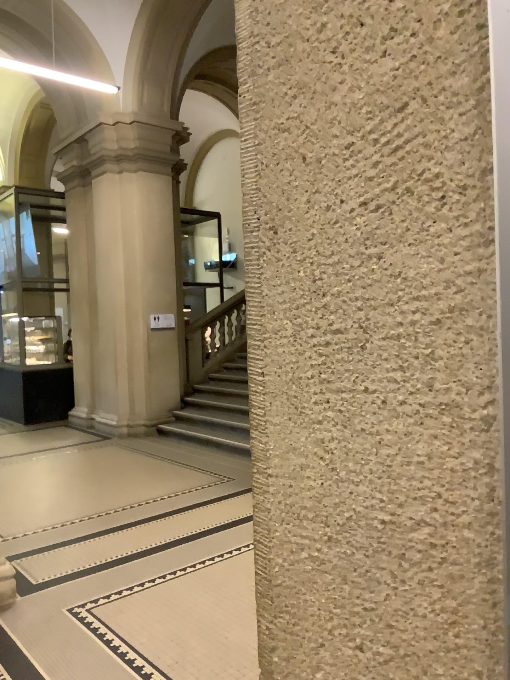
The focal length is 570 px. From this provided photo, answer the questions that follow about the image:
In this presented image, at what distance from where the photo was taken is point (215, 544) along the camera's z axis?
4.14 metres

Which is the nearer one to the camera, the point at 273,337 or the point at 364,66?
the point at 364,66

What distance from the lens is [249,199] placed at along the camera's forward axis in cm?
46

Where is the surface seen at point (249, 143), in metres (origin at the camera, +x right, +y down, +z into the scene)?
(0.00, -0.15, 0.44)

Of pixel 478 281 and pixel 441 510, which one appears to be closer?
pixel 478 281

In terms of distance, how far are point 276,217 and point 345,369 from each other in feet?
0.41

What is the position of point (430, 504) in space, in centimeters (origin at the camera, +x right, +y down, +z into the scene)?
(10, 10, 32)

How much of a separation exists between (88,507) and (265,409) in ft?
16.4

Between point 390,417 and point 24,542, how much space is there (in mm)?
4562

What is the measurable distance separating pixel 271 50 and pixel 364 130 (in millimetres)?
115

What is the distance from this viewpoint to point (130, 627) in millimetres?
3092

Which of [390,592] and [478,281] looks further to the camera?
[390,592]

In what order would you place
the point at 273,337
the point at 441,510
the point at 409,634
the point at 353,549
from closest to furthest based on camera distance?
the point at 441,510 → the point at 409,634 → the point at 353,549 → the point at 273,337

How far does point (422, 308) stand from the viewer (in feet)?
1.05

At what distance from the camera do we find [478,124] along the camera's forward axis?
0.29m

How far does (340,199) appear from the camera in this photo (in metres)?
0.36

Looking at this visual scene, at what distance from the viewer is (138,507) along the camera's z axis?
4.97 meters

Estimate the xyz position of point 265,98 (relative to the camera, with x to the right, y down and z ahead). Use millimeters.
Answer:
(9, -172, 418)

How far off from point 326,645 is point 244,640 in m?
2.90

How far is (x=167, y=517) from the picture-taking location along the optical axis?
15.4ft

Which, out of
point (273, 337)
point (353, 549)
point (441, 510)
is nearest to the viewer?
point (441, 510)

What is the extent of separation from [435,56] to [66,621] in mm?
3537

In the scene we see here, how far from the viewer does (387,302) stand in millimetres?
337
